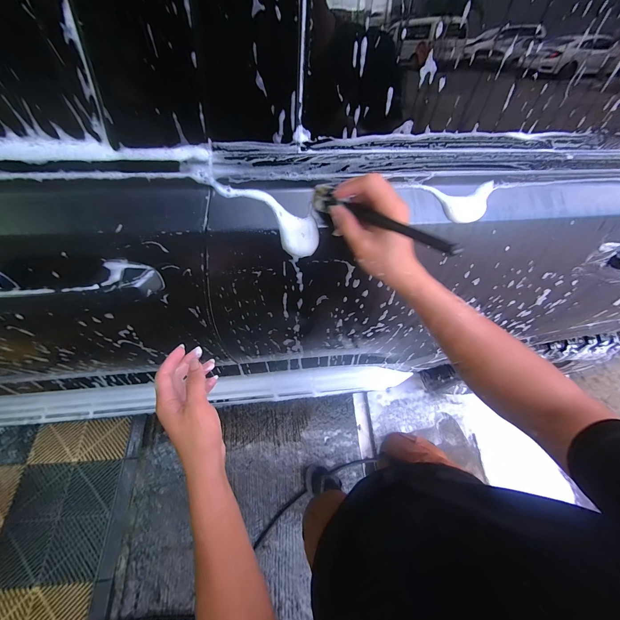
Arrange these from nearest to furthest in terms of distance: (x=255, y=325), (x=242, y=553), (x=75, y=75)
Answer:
1. (x=75, y=75)
2. (x=242, y=553)
3. (x=255, y=325)

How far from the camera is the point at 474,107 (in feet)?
1.162

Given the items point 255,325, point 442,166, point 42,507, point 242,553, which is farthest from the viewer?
point 42,507

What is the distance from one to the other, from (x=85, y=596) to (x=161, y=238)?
1.501m

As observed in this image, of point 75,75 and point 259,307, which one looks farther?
point 259,307

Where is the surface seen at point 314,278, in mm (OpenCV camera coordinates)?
(8, -52, 457)

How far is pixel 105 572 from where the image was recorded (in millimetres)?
1065

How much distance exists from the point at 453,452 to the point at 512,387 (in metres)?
1.380

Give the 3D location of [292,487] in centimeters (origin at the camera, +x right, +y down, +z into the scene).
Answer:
(-8.2, 82.5, 127.9)

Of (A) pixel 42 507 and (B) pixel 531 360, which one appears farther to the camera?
(A) pixel 42 507

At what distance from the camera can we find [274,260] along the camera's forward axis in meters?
0.420

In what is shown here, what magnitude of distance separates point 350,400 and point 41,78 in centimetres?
151.9

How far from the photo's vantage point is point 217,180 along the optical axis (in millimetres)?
363

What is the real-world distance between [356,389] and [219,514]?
0.939m

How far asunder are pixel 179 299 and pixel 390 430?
1.339 meters

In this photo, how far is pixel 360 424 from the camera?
150.1 cm

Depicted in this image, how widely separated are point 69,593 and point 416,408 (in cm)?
166.1

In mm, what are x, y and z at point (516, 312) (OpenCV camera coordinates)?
(479, 6, 641)

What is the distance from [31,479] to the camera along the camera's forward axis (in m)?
1.188

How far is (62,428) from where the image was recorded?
125.8 centimetres

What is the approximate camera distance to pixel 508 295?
1.929 feet

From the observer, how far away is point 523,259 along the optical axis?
497 mm
